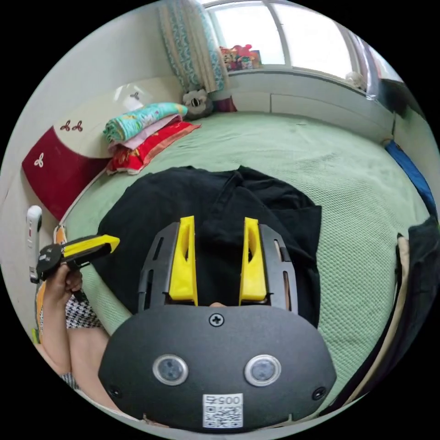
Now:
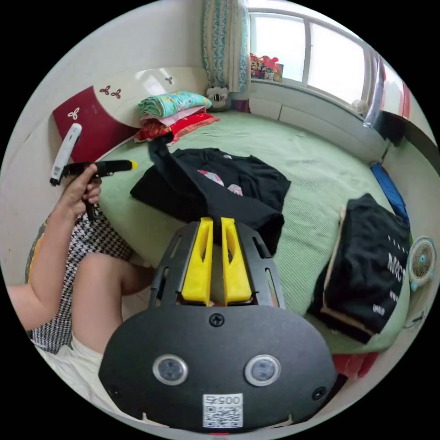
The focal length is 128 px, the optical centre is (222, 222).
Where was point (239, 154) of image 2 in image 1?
[222, 167]
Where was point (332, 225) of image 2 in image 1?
[388, 278]
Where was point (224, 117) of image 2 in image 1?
[206, 122]
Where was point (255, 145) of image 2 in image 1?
[246, 147]
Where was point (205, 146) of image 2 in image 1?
[176, 165]
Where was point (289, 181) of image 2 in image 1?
[317, 206]
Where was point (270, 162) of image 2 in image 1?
[275, 171]
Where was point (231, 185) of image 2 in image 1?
hidden
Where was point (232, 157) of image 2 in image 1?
[211, 177]
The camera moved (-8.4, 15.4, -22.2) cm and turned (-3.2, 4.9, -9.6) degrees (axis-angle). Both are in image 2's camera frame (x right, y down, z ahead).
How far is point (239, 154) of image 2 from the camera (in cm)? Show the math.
Match in image 1: (222, 167)
Lens distortion: too large to triangulate
Depth by eye ≈ 60.3 cm
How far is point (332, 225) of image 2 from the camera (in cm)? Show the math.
Match in image 1: (388, 278)
Lens distortion: too large to triangulate
Depth by eye ≈ 35.9 cm
